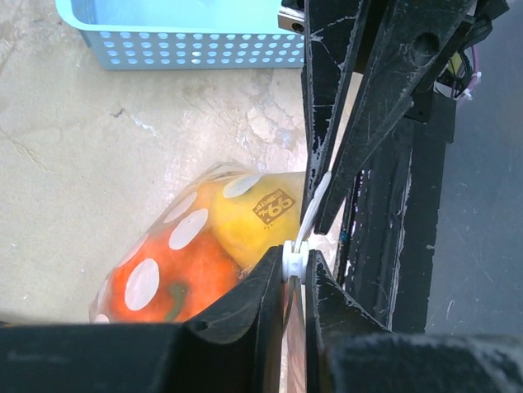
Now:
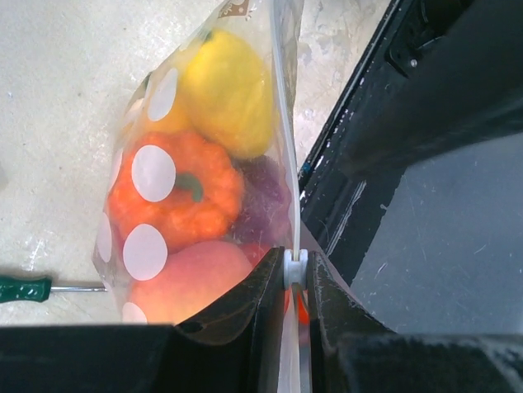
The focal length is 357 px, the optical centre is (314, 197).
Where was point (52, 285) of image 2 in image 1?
out of view
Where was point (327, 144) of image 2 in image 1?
[356, 209]
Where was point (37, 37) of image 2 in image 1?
[90, 217]
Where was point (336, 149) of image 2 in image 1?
[366, 210]
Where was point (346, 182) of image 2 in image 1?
[386, 236]
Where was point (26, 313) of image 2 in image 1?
out of view
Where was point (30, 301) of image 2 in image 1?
out of view
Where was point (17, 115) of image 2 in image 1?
[92, 286]
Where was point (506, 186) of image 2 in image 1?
out of view
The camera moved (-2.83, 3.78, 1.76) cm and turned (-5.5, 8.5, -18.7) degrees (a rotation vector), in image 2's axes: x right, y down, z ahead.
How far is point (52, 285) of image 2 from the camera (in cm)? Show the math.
Match in image 1: out of view, so can't triangulate
Estimated depth ≈ 28.2 cm
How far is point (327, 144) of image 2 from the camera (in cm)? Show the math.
Match in image 1: (356, 209)
Lens distortion: small
Without the rotation = (356, 209) rotated by (5.5, -8.5, 18.7) degrees = (303, 179)
Parallax in y = 179 - 144 = 35 px
Pixels from centre = 179 - 197 = -18 px
Depth = (focal length * move down - pixels from centre * move ahead) / parallax = (357 * 3.78 - (-18) * 1.76) / 35 = (1349.46 - (-31.68)) / 35 = 1381.14 / 35 = 39.5 cm
